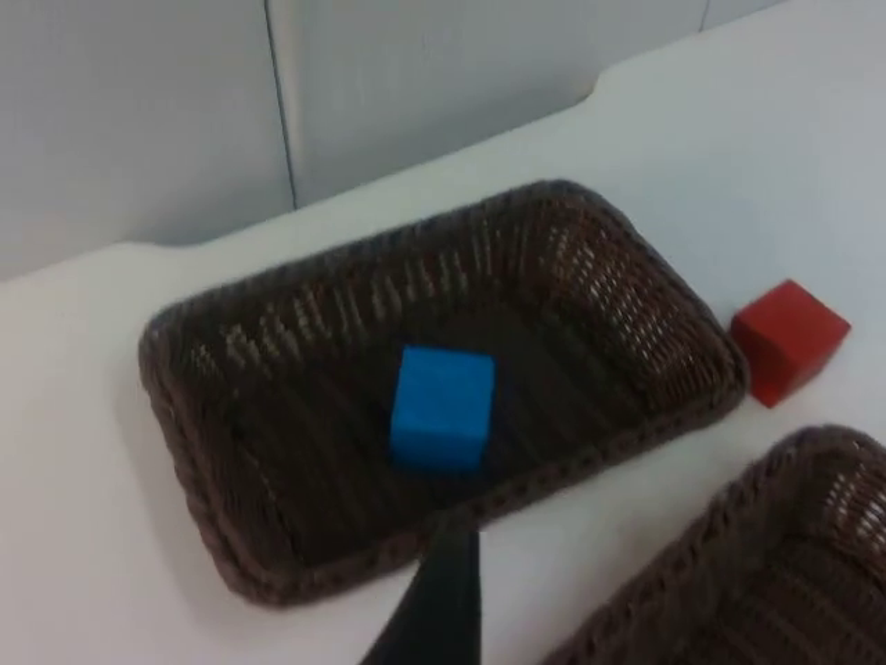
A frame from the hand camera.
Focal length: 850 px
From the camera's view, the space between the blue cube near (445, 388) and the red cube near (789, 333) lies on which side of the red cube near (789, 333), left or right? left
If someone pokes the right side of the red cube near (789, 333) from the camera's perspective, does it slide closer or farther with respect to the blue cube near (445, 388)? closer
